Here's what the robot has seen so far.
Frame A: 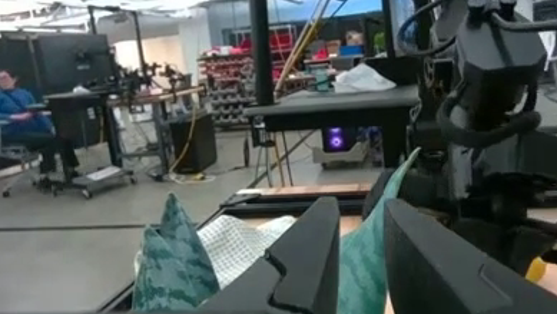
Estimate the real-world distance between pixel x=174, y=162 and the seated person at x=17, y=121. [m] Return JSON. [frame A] {"estimate_m": 1.39}
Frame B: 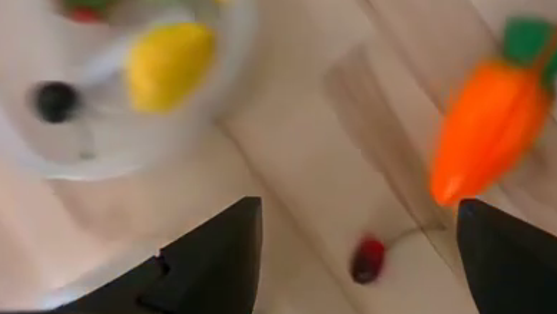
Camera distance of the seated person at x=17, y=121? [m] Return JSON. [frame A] {"estimate_m": 4.10}
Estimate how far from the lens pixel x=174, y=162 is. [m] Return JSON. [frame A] {"estimate_m": 3.96}
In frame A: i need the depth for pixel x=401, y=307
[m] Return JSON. {"estimate_m": 0.09}
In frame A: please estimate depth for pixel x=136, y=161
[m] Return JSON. {"estimate_m": 4.15}
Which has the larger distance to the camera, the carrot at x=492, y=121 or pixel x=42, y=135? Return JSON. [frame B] {"estimate": "pixel x=42, y=135"}
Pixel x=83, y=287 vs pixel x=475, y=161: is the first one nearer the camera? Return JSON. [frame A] {"estimate": false}
